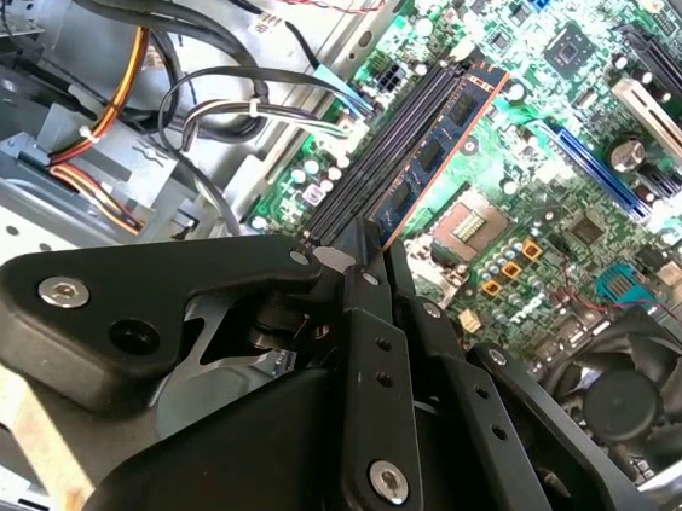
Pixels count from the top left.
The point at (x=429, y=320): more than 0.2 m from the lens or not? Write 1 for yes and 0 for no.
0
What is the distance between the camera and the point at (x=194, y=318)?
8.9 cm
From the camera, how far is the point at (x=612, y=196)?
30.4 cm
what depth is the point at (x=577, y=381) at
29.6 cm
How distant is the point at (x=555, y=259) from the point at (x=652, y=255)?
6.3 cm
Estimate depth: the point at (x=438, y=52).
26.2 cm
